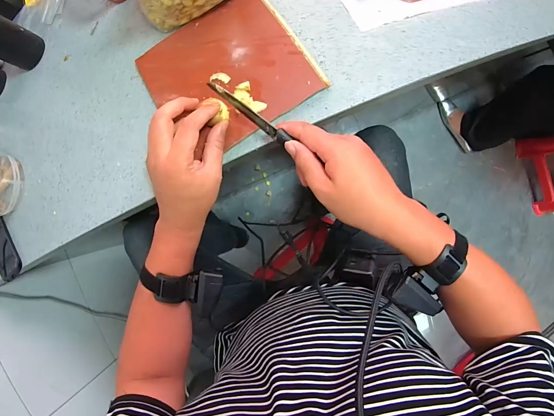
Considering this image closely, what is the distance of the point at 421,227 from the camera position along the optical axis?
290mm

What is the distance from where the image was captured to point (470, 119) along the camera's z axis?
3.334 ft

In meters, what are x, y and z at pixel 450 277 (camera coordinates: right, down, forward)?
(0.180, 0.071, 0.281)

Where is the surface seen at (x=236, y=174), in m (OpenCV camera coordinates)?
(-0.151, -0.124, 1.147)

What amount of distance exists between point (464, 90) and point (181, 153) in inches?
49.86

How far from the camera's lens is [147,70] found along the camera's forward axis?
37.4cm

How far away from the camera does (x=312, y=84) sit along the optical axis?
36.5 centimetres

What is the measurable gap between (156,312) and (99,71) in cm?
36.1

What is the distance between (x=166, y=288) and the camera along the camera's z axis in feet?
1.161

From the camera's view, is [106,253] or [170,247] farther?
[106,253]

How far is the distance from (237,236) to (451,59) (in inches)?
34.25

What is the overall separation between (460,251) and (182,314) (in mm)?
339

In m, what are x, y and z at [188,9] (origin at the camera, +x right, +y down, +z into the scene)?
(-0.108, -0.255, 0.330)

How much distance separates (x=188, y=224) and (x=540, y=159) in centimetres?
166.1

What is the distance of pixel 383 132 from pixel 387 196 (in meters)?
0.371

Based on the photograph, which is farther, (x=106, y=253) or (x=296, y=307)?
(x=106, y=253)

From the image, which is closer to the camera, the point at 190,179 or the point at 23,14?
the point at 190,179

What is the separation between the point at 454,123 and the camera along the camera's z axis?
3.518 ft

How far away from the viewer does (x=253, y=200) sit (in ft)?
3.797

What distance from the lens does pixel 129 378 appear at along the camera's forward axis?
0.330 m

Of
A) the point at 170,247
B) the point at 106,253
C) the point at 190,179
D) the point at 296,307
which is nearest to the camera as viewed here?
the point at 190,179

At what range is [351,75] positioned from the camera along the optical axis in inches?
14.51

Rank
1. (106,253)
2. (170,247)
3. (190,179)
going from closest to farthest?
(190,179) → (170,247) → (106,253)
